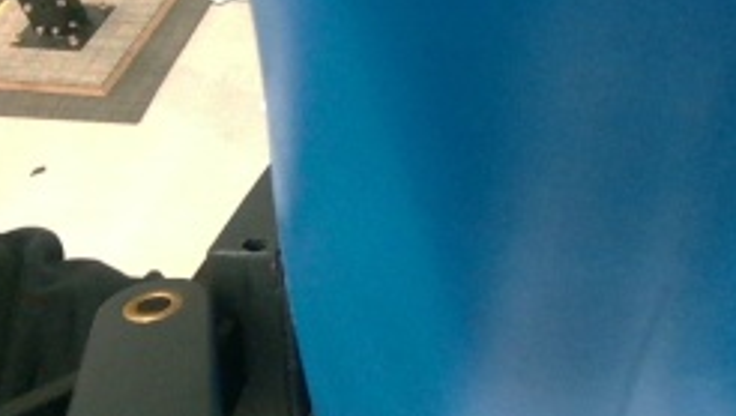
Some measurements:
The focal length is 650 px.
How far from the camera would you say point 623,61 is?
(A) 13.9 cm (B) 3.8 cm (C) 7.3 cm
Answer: B
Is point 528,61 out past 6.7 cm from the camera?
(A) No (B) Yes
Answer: A
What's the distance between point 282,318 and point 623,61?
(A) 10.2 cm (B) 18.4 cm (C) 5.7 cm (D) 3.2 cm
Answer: C
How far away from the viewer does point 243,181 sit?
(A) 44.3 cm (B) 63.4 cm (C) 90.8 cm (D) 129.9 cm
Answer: D
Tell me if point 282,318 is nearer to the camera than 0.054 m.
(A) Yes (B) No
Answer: B
